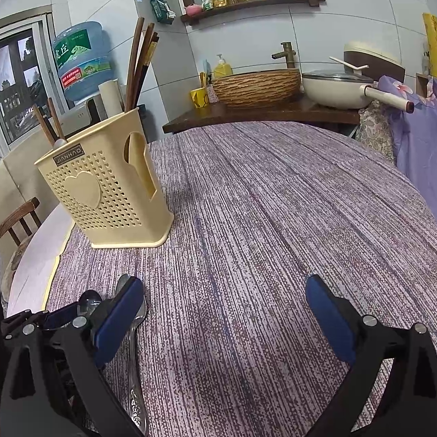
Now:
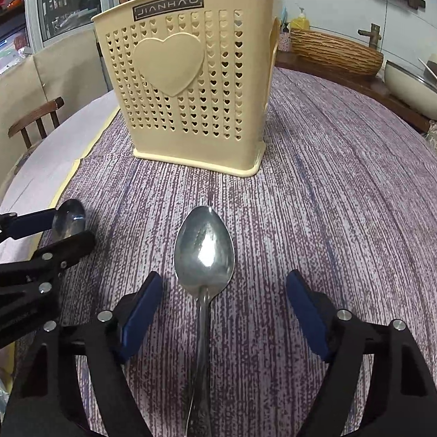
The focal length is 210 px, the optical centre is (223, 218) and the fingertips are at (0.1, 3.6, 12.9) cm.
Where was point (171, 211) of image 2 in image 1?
[115, 281]
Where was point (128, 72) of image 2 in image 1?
[67, 197]
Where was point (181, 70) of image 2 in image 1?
[92, 193]
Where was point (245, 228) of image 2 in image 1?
[156, 282]
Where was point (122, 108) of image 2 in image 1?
[73, 218]
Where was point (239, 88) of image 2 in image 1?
[124, 196]
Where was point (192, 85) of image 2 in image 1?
[101, 200]
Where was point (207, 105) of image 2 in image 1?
[115, 209]
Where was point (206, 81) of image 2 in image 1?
[107, 196]
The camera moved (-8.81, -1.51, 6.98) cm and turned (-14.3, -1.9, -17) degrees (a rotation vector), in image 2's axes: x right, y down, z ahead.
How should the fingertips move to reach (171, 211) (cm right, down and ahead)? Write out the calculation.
Match in image 1: (115, 281)
Lens distortion: too large to triangulate
Estimated depth: about 15.6 cm
Right of the camera = (x - centre x) * depth / focal length = (171 - 223) * 15.6 / 210 = -3.9 cm
Down from the camera = (y - centre y) * depth / focal length = (211 - 218) * 15.6 / 210 = -0.5 cm
Offset = (right, down, depth) - fingertips = (-3.9, -0.5, 15.6) - (0.1, 3.6, 12.9) = (-4.0, -4.1, 2.7) cm
Would the fingertips close on that exact spot? no
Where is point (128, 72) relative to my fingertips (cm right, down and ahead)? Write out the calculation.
Match in image 1: (67, 197)
Lens distortion: too large to triangulate
Estimated depth: about 12.1 cm
Right of the camera: about -7.4 cm
Down from the camera: about -11.4 cm
Offset = (right, down, depth) - fingertips = (-7.4, -11.4, 12.1) - (0.1, 3.6, 12.9) = (-7.5, -15.0, -0.8) cm
Would the fingertips close on that exact spot? no
